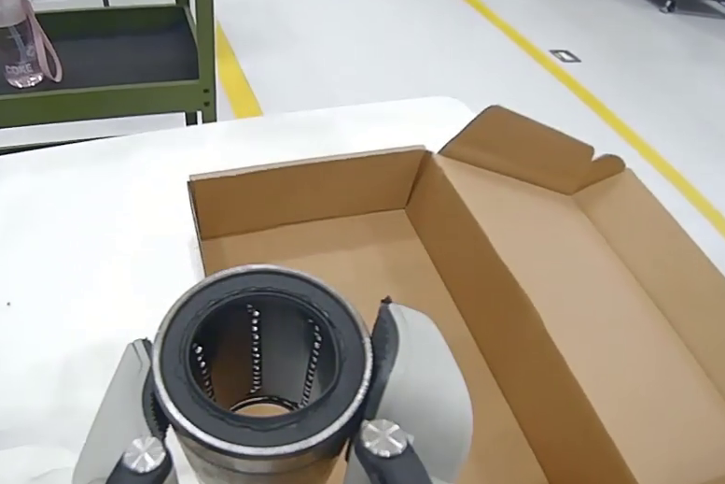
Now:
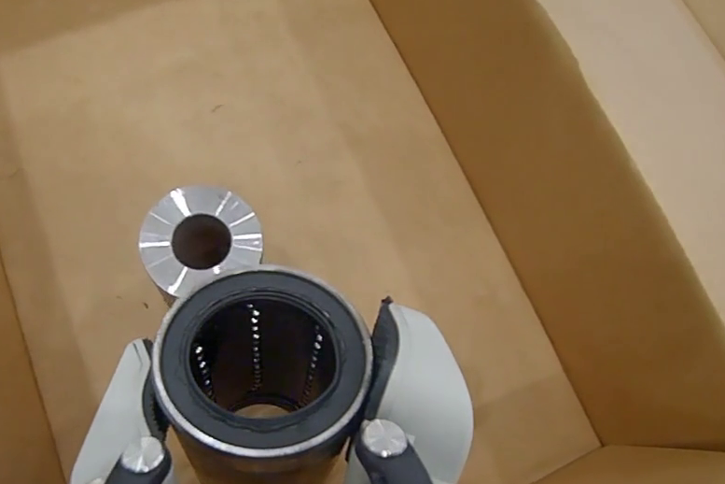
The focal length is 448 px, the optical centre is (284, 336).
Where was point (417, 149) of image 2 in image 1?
[459, 346]
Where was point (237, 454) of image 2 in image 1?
moved
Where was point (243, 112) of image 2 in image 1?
[363, 316]
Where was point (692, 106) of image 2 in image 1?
[614, 338]
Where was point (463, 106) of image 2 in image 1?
[486, 327]
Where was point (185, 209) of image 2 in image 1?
hidden
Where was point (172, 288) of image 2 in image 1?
hidden
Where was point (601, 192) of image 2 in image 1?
[555, 379]
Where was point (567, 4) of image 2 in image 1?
[538, 287]
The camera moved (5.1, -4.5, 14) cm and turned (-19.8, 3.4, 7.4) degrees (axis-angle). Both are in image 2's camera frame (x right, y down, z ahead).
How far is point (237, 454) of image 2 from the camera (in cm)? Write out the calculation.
In image 1: it moved, so can't triangulate
Depth by eye ≈ 9.3 cm
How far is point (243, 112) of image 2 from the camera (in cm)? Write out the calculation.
In image 1: (363, 316)
Lens distortion: small
Corrected for the turn = (363, 316) rotated by (19.8, -3.4, -7.4) degrees = (327, 144)
Parallax in x = 327 − 243 = 84 px
Pixels from centre = 327 − 284 = 43 px
Depth = (focal length × move right − pixels from centre × move ahead) / parallax = (448 × 5.1 − 43 × 14) / 84 = (2284.8 − 602) / 84 = 1682.8 / 84 = 20.0 cm
